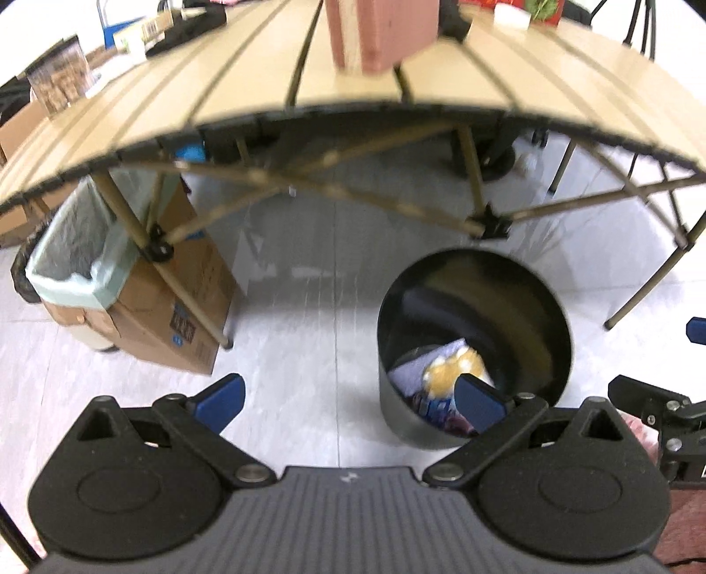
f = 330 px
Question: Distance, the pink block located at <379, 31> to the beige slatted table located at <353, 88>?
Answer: 3.9 cm

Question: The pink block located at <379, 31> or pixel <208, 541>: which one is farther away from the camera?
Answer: the pink block located at <379, 31>

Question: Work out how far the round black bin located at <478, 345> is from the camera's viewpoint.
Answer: 51.3 cm

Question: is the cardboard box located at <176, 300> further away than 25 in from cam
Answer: no

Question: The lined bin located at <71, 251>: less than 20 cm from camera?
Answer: no

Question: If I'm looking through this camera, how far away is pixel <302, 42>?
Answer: 20.5 cm

